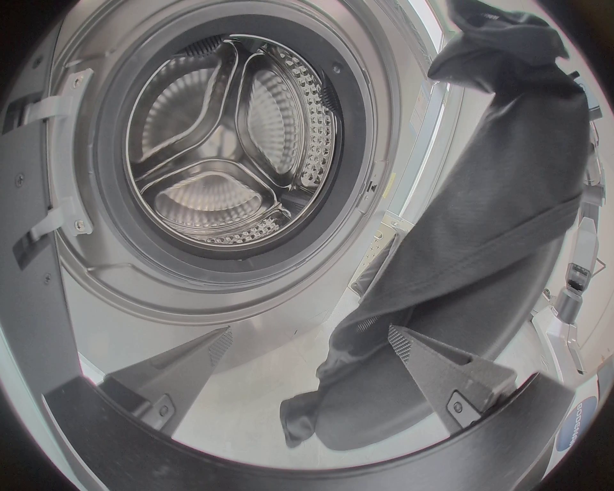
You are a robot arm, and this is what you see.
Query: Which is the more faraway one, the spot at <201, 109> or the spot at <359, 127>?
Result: the spot at <201, 109>
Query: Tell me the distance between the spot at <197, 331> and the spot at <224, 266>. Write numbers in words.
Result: eleven centimetres
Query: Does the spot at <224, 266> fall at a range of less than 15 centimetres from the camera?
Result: nope
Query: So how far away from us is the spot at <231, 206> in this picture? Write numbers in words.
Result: forty-four centimetres
